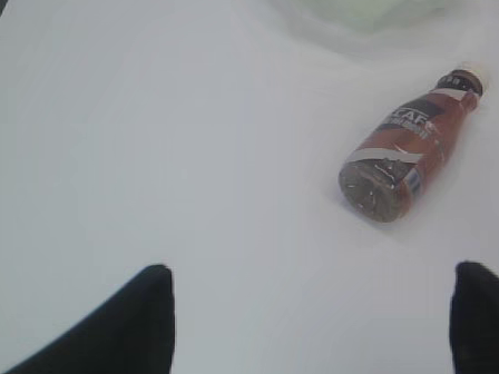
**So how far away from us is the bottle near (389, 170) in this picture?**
About 37.3 cm

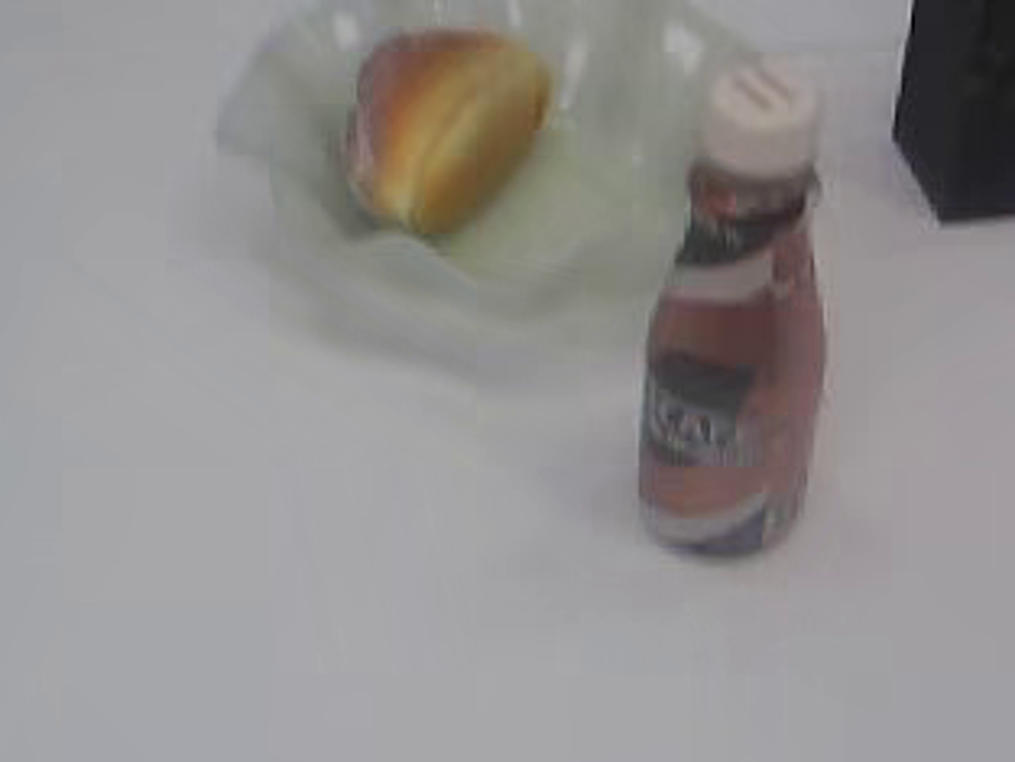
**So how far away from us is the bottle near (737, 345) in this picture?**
About 44.4 cm

